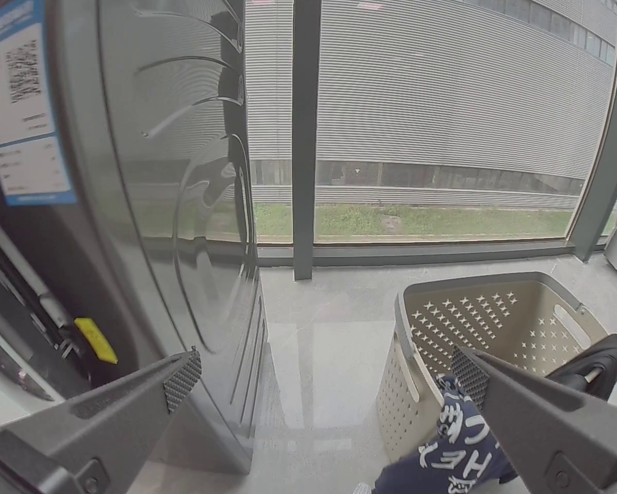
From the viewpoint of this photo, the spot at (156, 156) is 0.172m away.
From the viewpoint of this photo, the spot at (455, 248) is 1.074m away.
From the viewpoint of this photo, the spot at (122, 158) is 0.134m away.
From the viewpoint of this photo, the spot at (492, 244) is 1.100m away.
